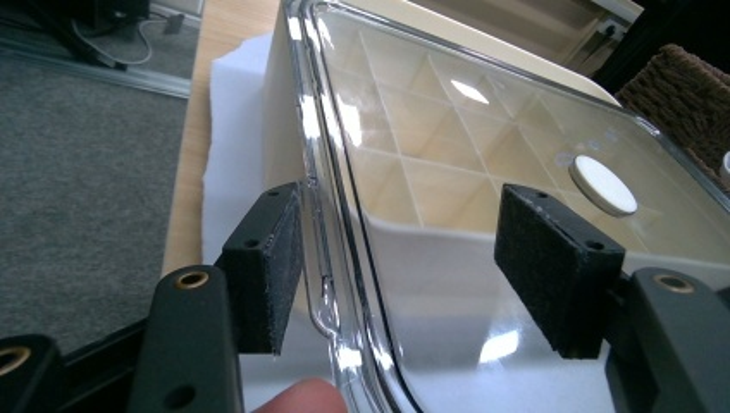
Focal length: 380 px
Question: please estimate depth for the spot at pixel 61,61
Answer in a sentence.
Answer: In this image, the depth of the spot at pixel 61,61 is roughly 1034 mm.

Question: Depth to the spot at pixel 629,363, please. Answer in a sentence.
Answer: The depth at the spot at pixel 629,363 is 66 mm.

Question: distance from camera to the spot at pixel 696,95? Answer in a sentence.
Answer: The spot at pixel 696,95 appears at a camera distance of 330 mm.

Question: How far is the spot at pixel 278,212 from the spot at pixel 629,363? Answer in a sentence.
Answer: The spot at pixel 629,363 lies at a distance from the spot at pixel 278,212 of about 75 mm.

Question: What's the camera's distance to the spot at pixel 148,147? Answer in a sentence.
Answer: The range from the camera to the spot at pixel 148,147 is 985 mm.

Question: What distance is the spot at pixel 631,391 from the camera at? Answer in a sentence.
Answer: The camera sees the spot at pixel 631,391 at a depth of 64 mm.

